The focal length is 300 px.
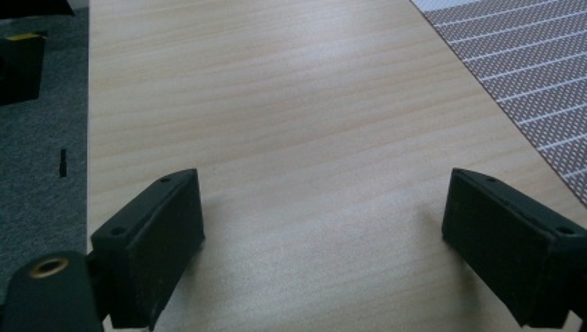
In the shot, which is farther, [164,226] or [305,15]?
[305,15]

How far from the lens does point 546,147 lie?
11.7 centimetres

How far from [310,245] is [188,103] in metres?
0.079

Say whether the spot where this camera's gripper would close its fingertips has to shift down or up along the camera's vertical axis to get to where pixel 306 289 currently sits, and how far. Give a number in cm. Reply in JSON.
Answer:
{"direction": "down", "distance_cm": 3.1}

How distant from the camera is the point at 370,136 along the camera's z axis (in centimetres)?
12.0

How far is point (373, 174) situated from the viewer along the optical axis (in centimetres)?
11.2

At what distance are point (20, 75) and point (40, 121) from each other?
234 millimetres

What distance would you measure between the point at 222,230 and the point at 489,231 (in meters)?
0.077

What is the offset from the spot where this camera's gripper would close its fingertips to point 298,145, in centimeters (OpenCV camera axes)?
(-0.8, -1.5, 0.4)

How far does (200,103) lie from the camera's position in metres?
0.128

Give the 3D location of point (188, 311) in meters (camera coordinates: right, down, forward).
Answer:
(-0.031, 0.044, 0.090)

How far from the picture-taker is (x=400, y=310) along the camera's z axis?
0.090m

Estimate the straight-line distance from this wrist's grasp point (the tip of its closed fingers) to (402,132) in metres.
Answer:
0.041

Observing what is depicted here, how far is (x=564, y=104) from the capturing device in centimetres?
12.8

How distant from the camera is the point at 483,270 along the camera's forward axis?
0.244 ft

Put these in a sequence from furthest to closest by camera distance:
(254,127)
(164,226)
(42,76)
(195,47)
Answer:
(42,76) → (195,47) → (254,127) → (164,226)

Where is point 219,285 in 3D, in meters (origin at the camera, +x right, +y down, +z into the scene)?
(-0.023, 0.037, 0.093)

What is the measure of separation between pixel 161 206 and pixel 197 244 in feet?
0.111

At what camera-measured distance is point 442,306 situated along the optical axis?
0.090 meters

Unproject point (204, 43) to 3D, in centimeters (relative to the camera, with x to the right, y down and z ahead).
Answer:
(-4.4, -6.0, 14.6)

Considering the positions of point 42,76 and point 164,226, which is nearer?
point 164,226

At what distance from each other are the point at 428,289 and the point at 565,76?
0.400 ft

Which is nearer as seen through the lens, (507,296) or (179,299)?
(507,296)

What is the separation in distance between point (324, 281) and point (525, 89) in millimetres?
123

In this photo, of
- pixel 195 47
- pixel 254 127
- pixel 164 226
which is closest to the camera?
pixel 164 226

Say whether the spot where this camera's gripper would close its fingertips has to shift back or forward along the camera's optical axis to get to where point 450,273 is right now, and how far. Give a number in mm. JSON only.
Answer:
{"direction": "back", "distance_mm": 19}

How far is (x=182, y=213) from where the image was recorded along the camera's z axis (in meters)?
0.075
